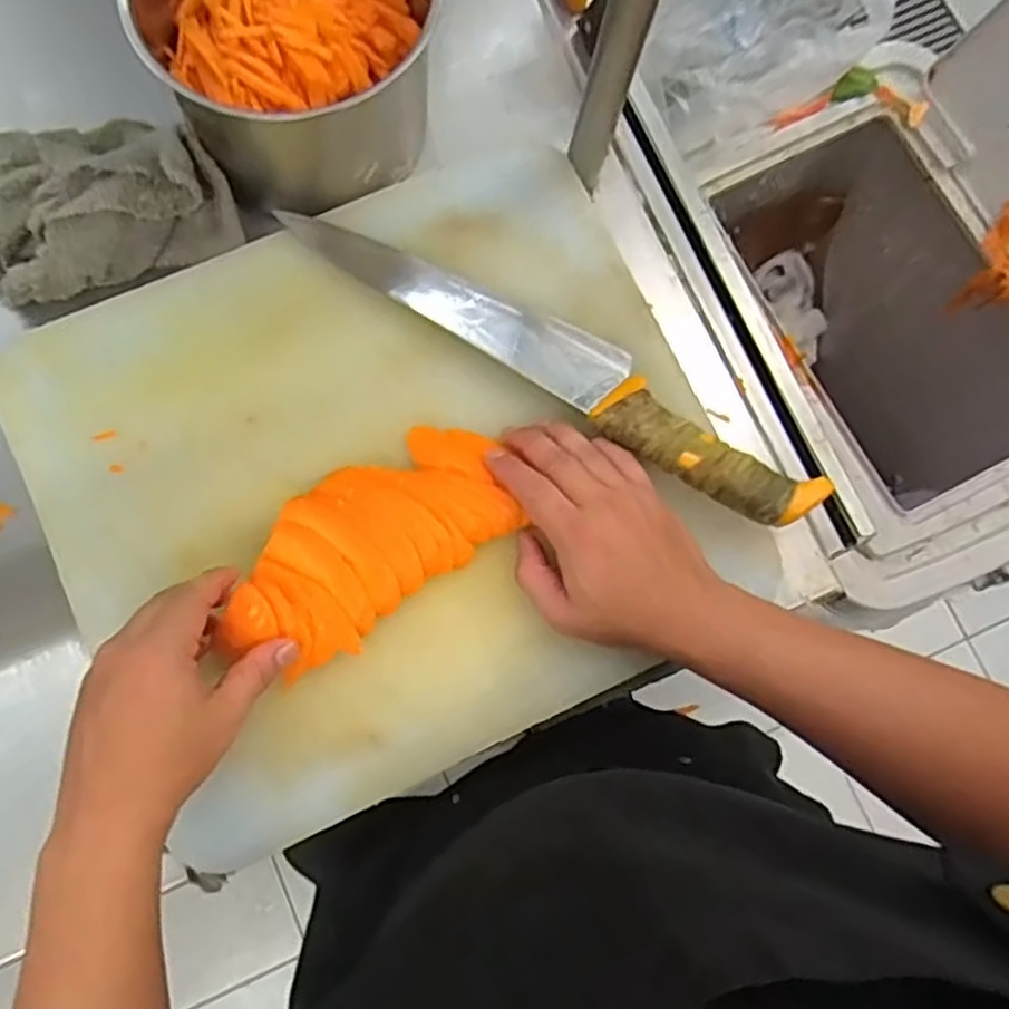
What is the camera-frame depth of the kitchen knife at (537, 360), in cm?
47.9
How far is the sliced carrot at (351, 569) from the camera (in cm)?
45.3
